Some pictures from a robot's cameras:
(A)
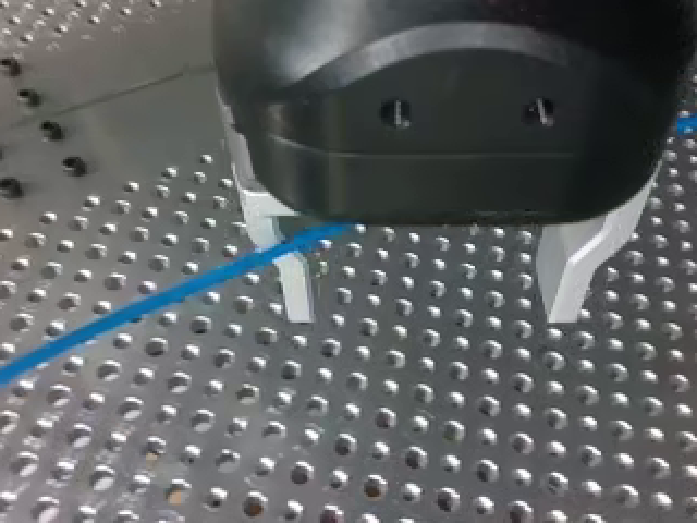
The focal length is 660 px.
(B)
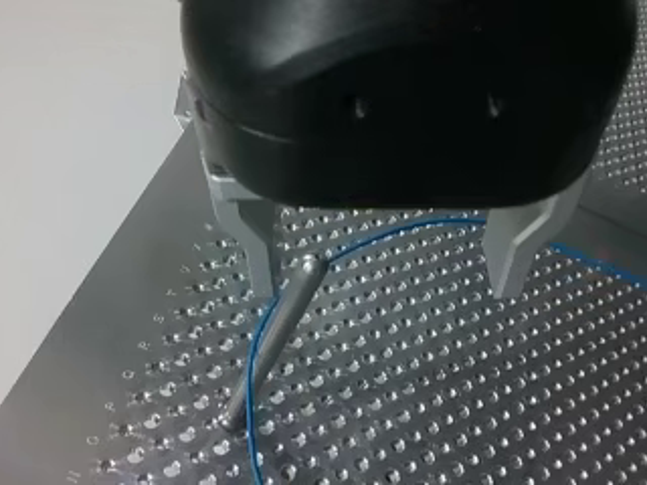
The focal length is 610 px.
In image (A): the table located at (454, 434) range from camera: 27cm
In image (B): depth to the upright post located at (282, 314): 26cm
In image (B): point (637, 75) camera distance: 79cm
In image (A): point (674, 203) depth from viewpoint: 36cm
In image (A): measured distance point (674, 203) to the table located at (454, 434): 19cm
